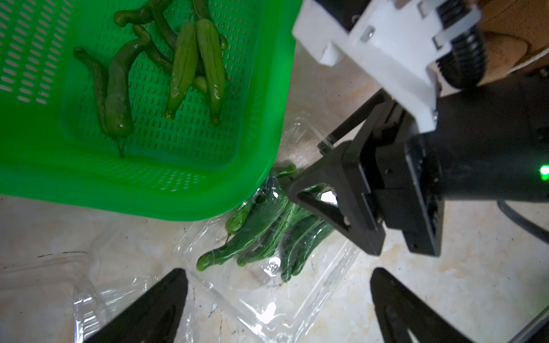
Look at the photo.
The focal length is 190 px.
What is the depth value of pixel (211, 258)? about 19.2 cm
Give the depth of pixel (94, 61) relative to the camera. about 20.4 cm
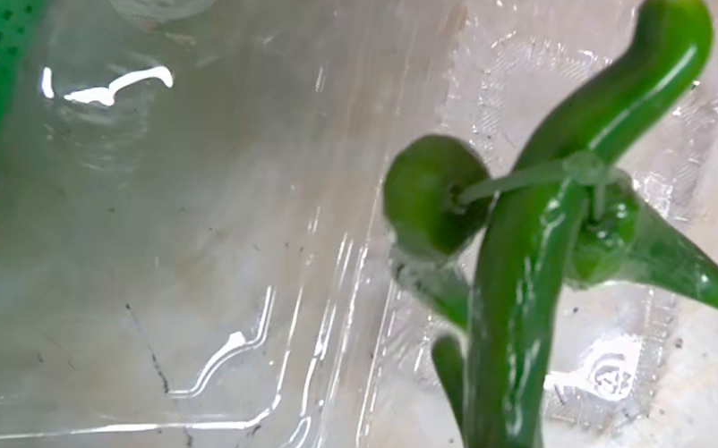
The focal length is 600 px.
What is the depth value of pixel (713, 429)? about 22.9 cm
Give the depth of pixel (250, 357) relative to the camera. about 25.3 cm
